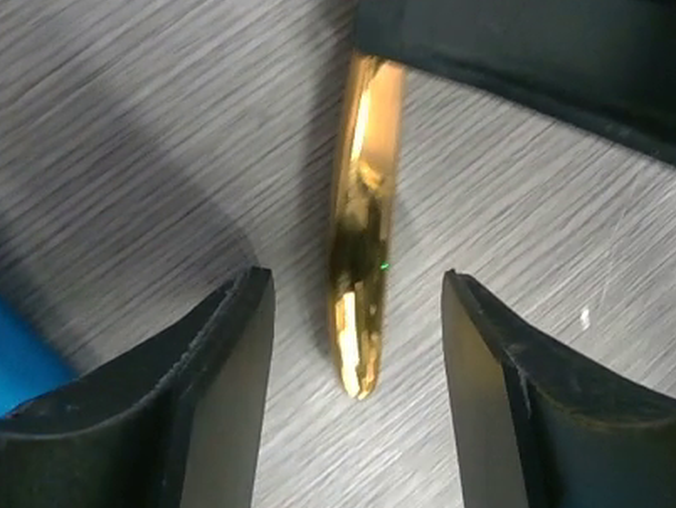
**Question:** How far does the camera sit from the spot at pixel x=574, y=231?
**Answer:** 19.1 cm

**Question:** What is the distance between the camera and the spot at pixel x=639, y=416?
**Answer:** 6.7 cm

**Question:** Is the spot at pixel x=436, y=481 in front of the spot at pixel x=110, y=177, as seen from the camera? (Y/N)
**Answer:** N

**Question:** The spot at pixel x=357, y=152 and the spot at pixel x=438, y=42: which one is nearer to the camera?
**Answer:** the spot at pixel x=438, y=42

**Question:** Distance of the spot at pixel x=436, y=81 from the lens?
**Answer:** 15.3 cm

